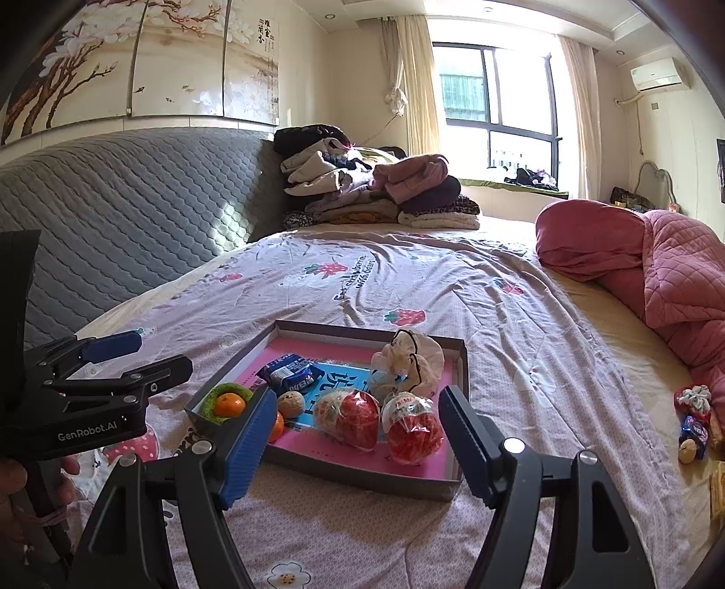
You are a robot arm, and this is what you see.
Operator: If you measured straight from point (x=522, y=339) to point (x=509, y=208) with a ruler, what would you get in mm? No need to be exact. Don't use digits.
Robot: Two thousand six hundred twenty-three millimetres.
Operator: Depth reading at point (x=335, y=280) in mm? No need to be exact. Don't use digits.
Robot: Six hundred forty-eight millimetres.
Operator: Taking point (x=377, y=483) as the reference, how far behind it is point (x=381, y=206) in depth in mm? No need to be exact. Don't use digits.
Robot: One thousand seventy-three millimetres.
Operator: Estimate, in the real 3D scene, the distance from point (x=377, y=483) to point (x=381, y=206). In mm, please. No need to be exact. Don't use digits.
Robot: One thousand two hundred seventy-four millimetres.
Operator: How far does the camera sit from point (x=522, y=339) in mm? No need to be exact. Don't use digits.
Robot: Four hundred three millimetres.
Operator: What's the z-distance of point (x=142, y=301) from the camera in mm? No need to be exact. Don't use digits.
Robot: Six hundred nine millimetres.
Operator: Between point (x=142, y=301) and point (x=335, y=280), what's the distance in mm? No need to be exact. Don't use digits.
Robot: Five hundred fifty-six millimetres.
Operator: Which one's nearer, point (x=281, y=142) or point (x=509, y=208)?
Robot: Point (x=281, y=142).
